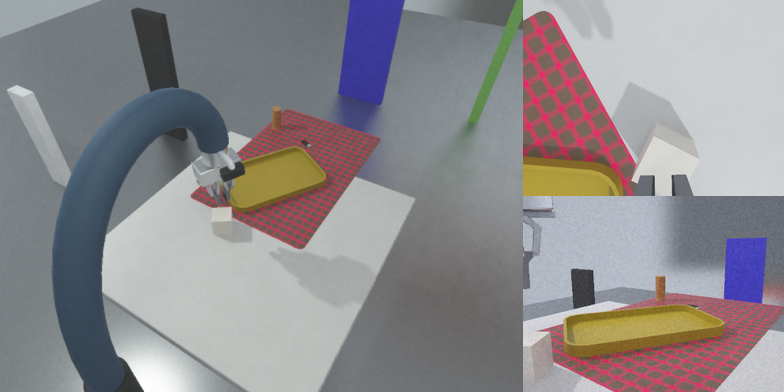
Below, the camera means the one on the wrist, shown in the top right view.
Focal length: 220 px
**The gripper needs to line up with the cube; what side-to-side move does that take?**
Right: 0.4 cm.

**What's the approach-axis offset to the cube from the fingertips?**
7.1 cm.

